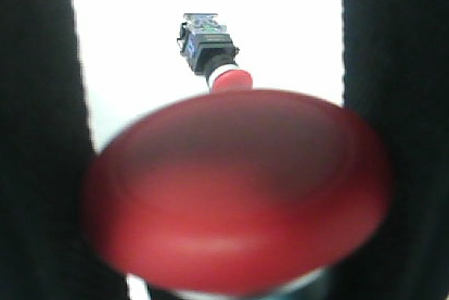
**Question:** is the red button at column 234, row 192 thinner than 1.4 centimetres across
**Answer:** No

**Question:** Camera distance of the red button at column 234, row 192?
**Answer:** 5.7 centimetres

